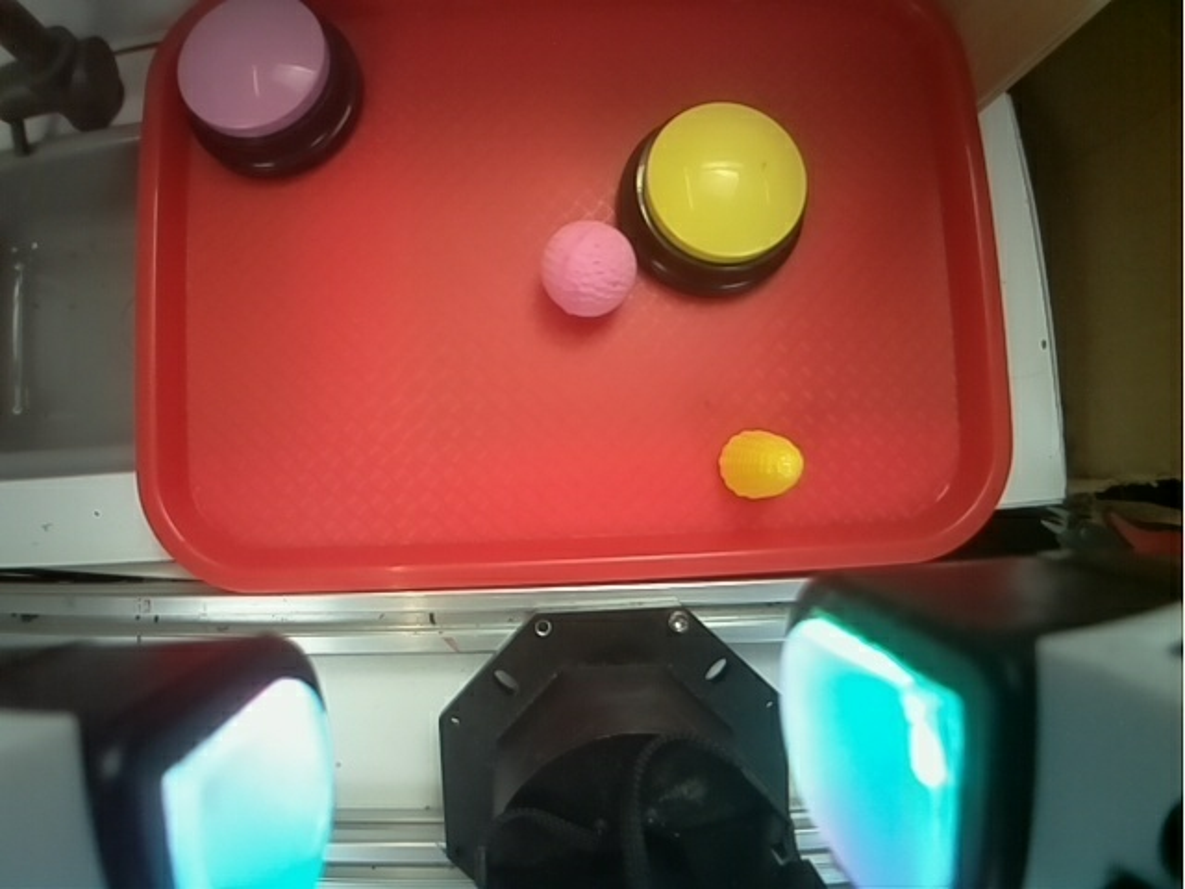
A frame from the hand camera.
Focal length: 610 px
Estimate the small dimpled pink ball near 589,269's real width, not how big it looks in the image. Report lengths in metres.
It measures about 0.041 m.
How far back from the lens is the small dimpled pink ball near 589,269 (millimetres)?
Roughly 257 mm from the viewpoint.
